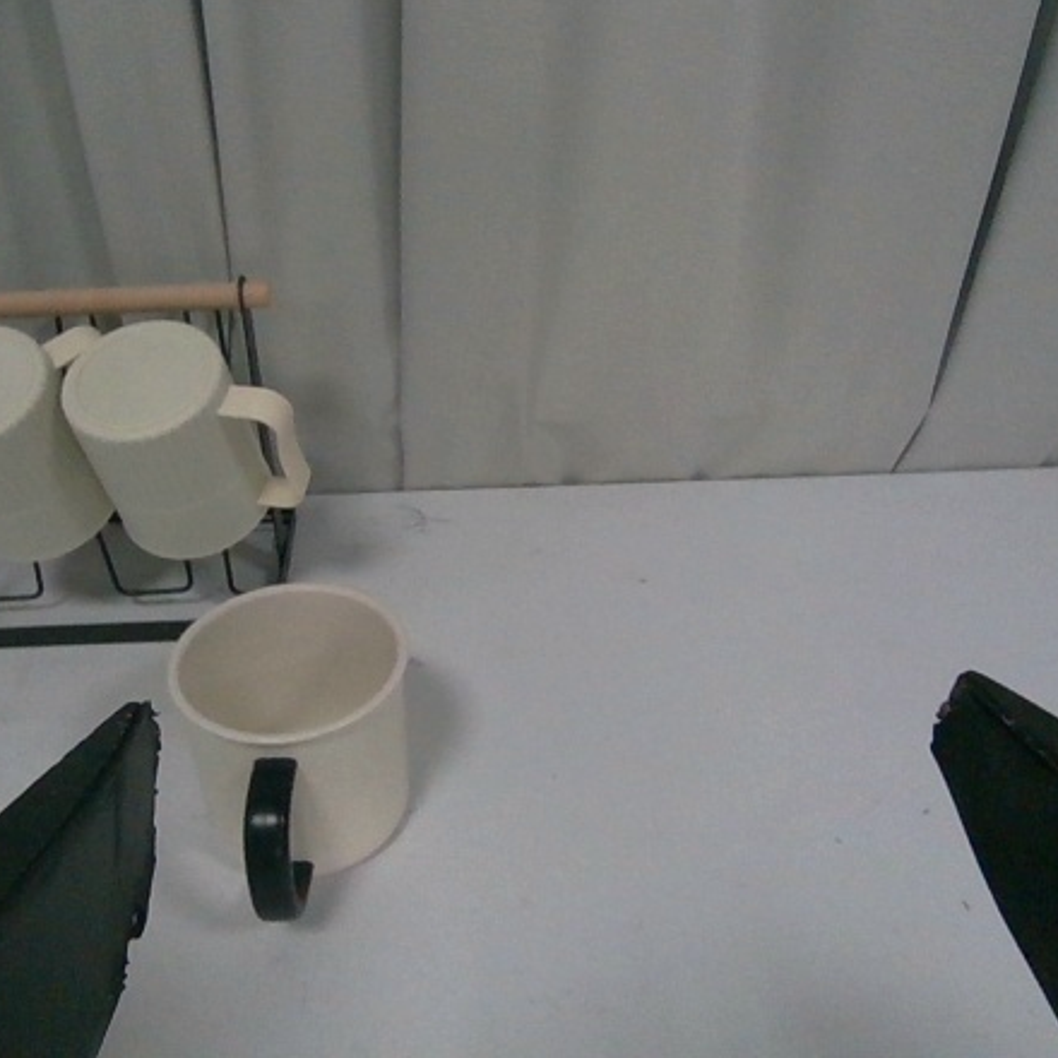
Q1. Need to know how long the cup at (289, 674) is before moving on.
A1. about 0.120 m

